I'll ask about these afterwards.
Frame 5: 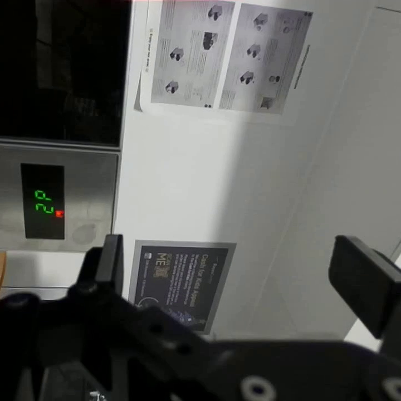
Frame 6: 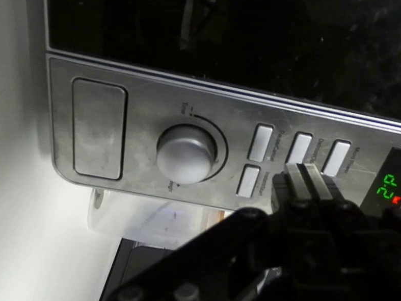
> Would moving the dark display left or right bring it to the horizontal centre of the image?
left
